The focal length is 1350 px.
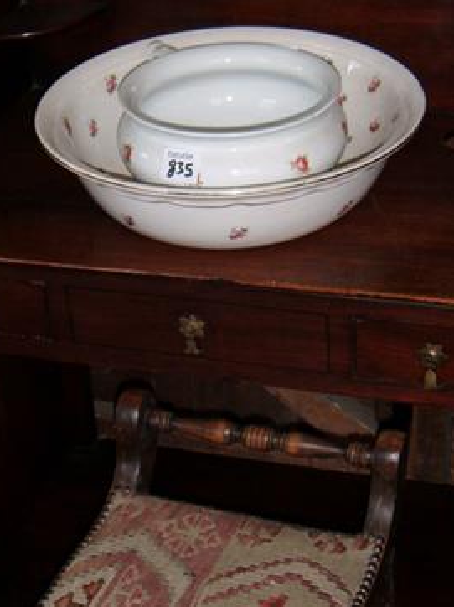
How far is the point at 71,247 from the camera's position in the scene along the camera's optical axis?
1.61 m

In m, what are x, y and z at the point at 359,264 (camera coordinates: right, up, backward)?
(0.15, 0.04, -1.53)

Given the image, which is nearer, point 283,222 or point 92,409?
point 283,222

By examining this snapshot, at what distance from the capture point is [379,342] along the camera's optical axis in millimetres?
1519

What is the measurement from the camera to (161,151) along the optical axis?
5.01 ft

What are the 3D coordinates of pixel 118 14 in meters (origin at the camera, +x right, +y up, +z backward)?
(-0.16, 0.42, -1.96)

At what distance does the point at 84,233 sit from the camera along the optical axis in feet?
5.36

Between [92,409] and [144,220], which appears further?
[92,409]

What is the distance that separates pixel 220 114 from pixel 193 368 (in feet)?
1.02

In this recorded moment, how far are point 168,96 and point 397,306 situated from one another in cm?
41

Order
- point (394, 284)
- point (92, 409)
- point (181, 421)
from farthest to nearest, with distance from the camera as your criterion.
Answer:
point (92, 409) → point (181, 421) → point (394, 284)

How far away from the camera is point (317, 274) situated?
152 centimetres

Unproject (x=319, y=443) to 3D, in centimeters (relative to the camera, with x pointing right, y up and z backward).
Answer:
(12, -18, -171)

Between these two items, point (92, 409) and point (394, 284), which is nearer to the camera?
point (394, 284)

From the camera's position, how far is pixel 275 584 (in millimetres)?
1634

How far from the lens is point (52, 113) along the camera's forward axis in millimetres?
1694

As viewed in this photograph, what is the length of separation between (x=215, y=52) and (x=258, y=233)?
0.98 feet

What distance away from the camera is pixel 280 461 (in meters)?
2.33

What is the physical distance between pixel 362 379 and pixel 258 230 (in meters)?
0.21

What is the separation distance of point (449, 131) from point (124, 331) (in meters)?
0.53

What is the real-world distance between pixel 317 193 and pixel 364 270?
101 mm

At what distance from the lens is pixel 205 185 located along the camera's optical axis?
1.51 metres

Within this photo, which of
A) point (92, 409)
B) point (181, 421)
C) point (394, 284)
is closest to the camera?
point (394, 284)
